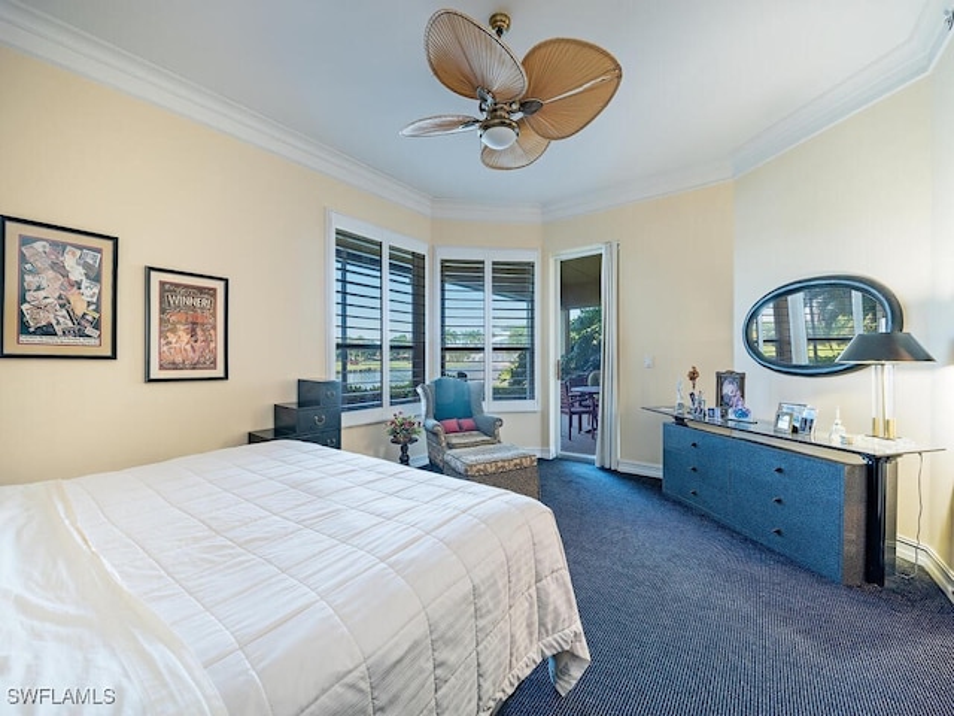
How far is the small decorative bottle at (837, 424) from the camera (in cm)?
256.2
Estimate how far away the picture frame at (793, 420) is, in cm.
281.2
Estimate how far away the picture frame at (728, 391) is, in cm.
347.0
